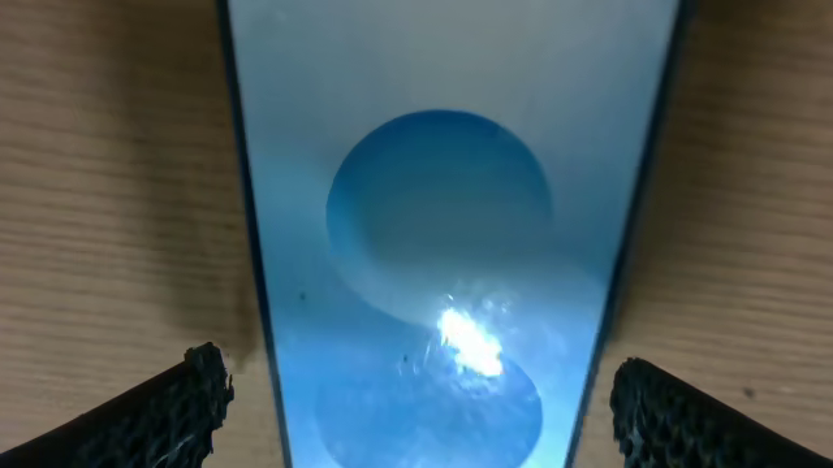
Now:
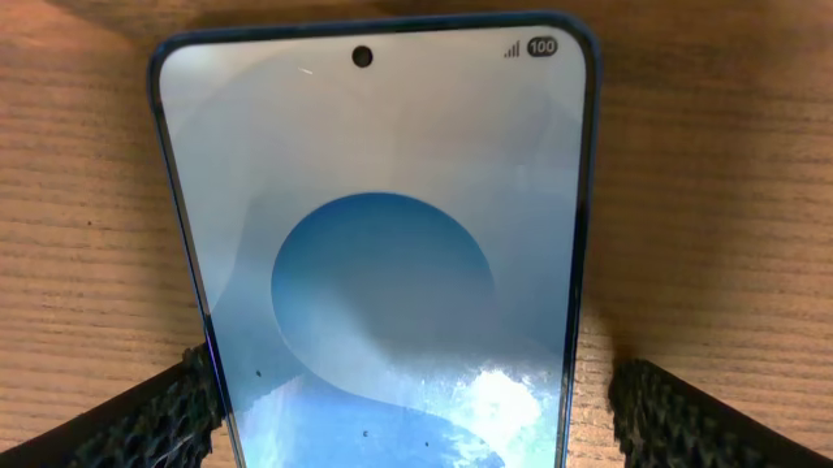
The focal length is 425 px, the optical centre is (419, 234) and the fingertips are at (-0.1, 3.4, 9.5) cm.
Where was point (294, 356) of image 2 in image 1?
[342, 277]
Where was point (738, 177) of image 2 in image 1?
[746, 114]
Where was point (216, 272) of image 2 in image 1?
[269, 181]
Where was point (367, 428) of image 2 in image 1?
[407, 354]
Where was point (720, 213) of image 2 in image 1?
[724, 150]
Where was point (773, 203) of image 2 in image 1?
[773, 141]
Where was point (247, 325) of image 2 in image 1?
[297, 240]
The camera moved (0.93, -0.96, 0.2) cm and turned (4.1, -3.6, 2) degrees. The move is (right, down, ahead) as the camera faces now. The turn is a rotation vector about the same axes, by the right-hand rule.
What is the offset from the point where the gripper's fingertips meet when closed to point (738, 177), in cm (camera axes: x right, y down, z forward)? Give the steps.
Match in image 1: (746, 114)
Lens distortion: small
Without the rotation = (746, 114) rotated by (-4.1, 3.6, -2) degrees = (780, 129)
Shift in y = 129 − 177 = -48 px
Pixels from centre = 129 − 234 = -105 px
Depth = (focal length × move down − pixels from centre × move ahead) ÷ shift = (425 × (-0.96) − (-105) × 0.2) ÷ (-48) = (-408 − (-21)) ÷ (-48) = -387 ÷ (-48) = 8.1 cm
Right of the camera = (x − centre x) × depth ÷ focal length = (738 − 419) × 8.1 ÷ 425 = 6.1 cm
Down from the camera = (y − centre y) × depth ÷ focal length = (177 − 234) × 8.1 ÷ 425 = -1.1 cm
From the fingertips = (right, down, depth) − fingertips = (6.1, -1.1, 8.1) − (-0.1, 3.4, 9.5) = (6.2, -4.5, -1.4) cm
Between the fingers? no
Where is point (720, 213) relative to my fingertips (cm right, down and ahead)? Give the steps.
Match in image 1: (724, 150)
Lens distortion: small
Without the rotation = (724, 150) rotated by (-4.1, 3.6, -2) degrees = (759, 167)
Shift in y = 167 − 213 = -46 px
Pixels from centre = 167 − 234 = -67 px
Depth = (focal length × move down − pixels from centre × move ahead) ÷ shift = (425 × (-0.96) − (-67) × 0.2) ÷ (-46) = (-408 − (-13.4)) ÷ (-46) = -394.6 ÷ (-46) = 8.6 cm
Right of the camera = (x − centre x) × depth ÷ focal length = (720 − 419) × 8.6 ÷ 425 = 6.1 cm
Down from the camera = (y − centre y) × depth ÷ focal length = (213 − 234) × 8.6 ÷ 425 = -0.4 cm
From the fingertips = (right, down, depth) − fingertips = (6.1, -0.4, 8.6) − (-0.1, 3.4, 9.5) = (6.2, -3.8, -0.9) cm
Between the fingers? no
